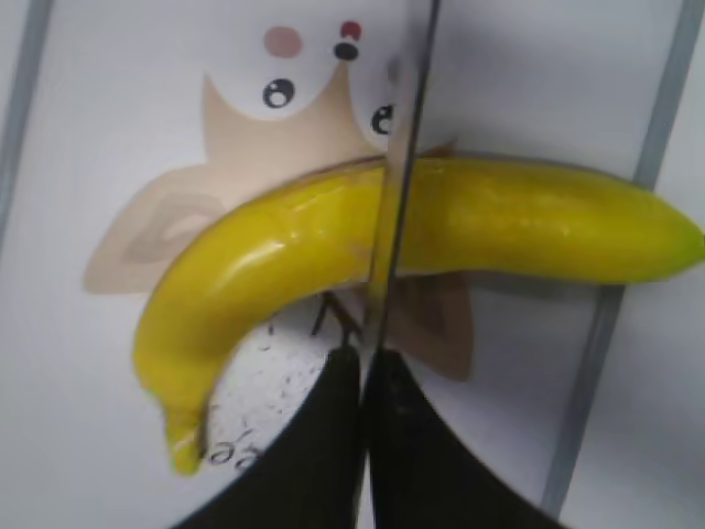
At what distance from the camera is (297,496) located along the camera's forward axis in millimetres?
67

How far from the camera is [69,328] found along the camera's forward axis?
0.201 metres

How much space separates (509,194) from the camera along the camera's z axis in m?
0.163

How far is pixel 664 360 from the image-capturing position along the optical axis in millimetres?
200

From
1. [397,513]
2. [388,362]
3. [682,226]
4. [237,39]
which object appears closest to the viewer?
[397,513]

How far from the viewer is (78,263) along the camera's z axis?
0.198m

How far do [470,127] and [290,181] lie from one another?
0.214 feet

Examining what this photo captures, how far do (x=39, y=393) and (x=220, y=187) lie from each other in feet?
0.345

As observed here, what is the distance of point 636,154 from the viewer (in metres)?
0.186

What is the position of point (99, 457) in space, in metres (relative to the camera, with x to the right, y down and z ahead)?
(-0.097, 0.080, 0.207)

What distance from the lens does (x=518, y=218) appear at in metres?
0.163

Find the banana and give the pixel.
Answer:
(277, 248)

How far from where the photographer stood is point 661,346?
199 millimetres

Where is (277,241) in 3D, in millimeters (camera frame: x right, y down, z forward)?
(-24, -2, 162)

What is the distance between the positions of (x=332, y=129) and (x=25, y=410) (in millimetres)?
156

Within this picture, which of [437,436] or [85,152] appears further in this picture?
[85,152]

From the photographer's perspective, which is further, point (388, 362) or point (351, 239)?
point (351, 239)

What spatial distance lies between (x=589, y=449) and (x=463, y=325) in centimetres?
6.9
